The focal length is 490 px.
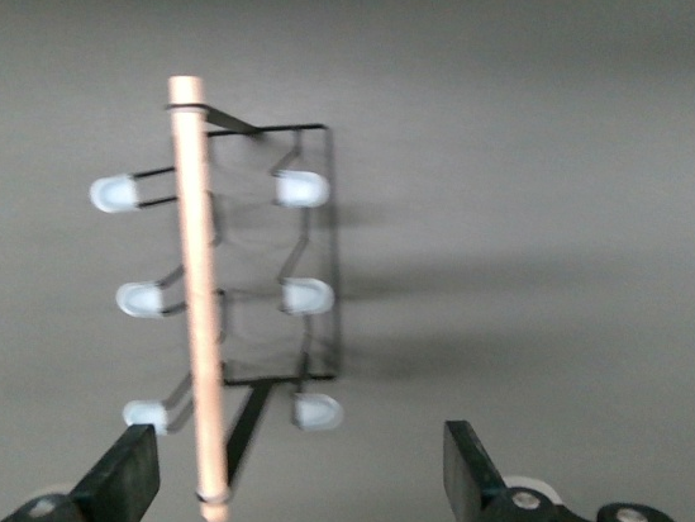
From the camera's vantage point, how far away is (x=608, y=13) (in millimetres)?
407

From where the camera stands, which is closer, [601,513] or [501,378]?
[601,513]

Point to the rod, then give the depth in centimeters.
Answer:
[198,288], 26.3 centimeters

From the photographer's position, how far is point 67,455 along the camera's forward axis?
0.468 m

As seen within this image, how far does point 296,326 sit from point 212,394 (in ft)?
0.580

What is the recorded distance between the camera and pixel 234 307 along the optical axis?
0.445m

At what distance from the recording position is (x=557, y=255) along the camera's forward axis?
1.432 feet

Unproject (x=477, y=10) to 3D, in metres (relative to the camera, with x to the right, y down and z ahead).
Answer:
(0.107, -0.205, 0.407)

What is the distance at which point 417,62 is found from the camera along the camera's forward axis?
1.355 ft

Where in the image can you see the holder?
[305,278]

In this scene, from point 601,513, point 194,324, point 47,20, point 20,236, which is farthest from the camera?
point 20,236

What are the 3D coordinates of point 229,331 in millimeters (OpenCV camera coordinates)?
(-109, 65, 449)

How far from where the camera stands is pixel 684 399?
0.456 meters

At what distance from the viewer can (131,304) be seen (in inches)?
11.27

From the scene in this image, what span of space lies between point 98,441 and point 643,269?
533mm

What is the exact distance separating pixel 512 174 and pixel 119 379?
40.5cm

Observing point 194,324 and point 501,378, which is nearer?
point 194,324

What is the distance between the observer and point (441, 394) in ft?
1.497

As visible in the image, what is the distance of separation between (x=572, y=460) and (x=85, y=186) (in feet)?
1.694
